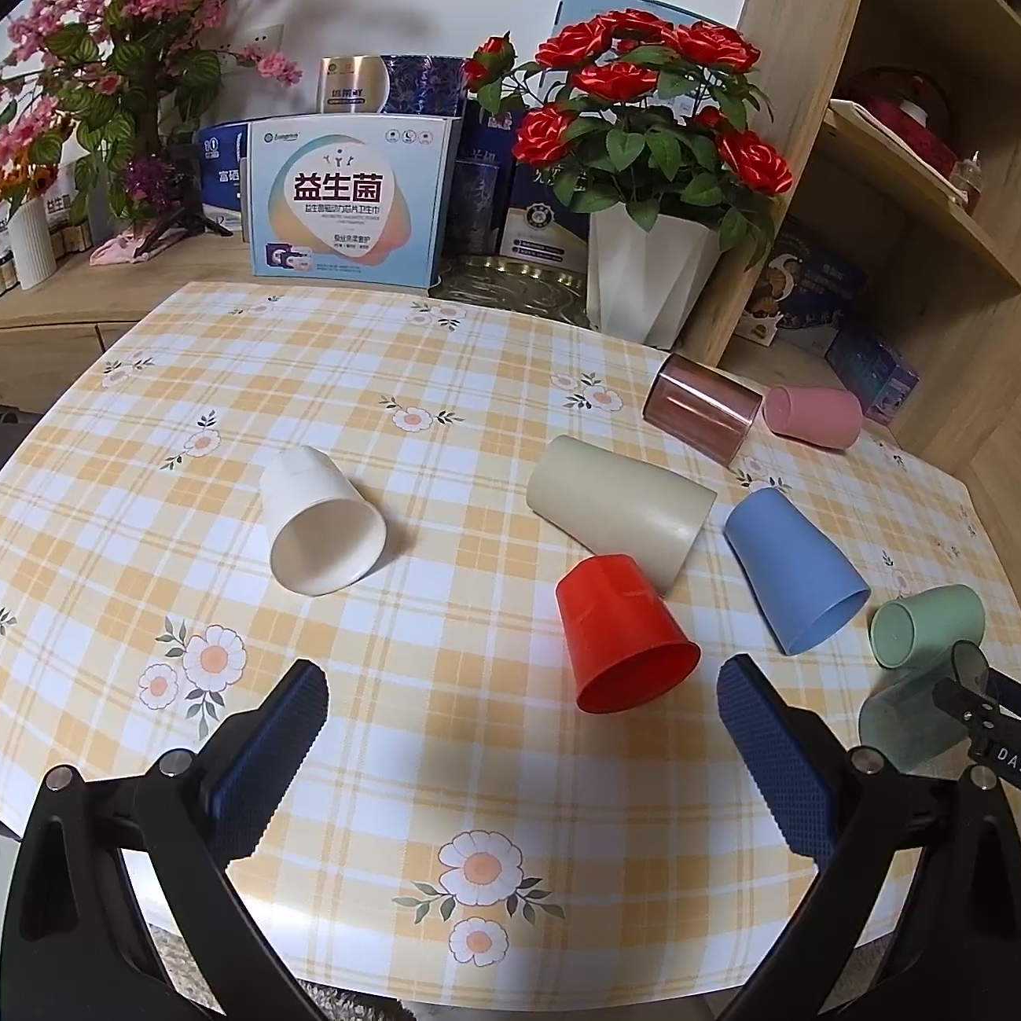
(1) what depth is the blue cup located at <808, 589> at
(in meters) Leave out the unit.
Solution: 0.252
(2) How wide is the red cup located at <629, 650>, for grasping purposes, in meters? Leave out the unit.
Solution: 0.053
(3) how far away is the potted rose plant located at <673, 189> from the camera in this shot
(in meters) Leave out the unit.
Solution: 0.348
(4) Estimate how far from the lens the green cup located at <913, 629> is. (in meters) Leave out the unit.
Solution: 0.260
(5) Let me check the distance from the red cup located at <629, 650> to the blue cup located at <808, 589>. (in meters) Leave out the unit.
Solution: 0.135
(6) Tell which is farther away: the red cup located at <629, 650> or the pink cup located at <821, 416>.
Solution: pink cup
